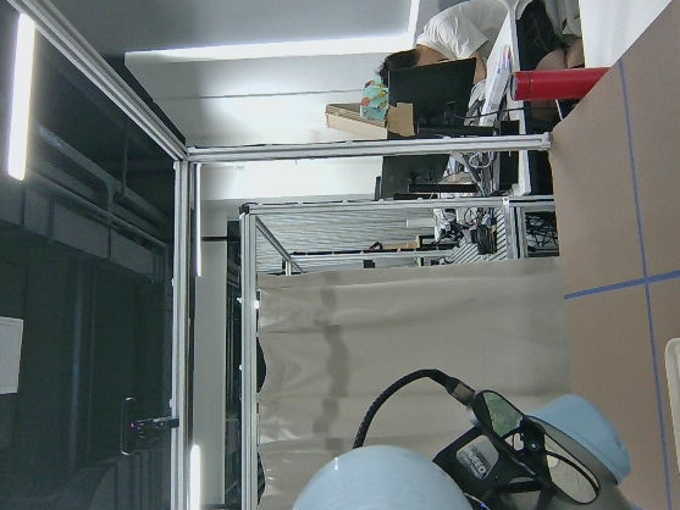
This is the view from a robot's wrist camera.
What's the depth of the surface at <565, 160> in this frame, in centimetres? about 129.0 centimetres
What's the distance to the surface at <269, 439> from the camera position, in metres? about 1.881 metres
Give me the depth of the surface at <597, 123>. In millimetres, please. about 1110 millimetres
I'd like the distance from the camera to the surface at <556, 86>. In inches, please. about 48.7 inches
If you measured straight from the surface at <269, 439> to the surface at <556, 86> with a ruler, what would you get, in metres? about 1.376 metres
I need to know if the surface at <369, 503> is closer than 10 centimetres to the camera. no
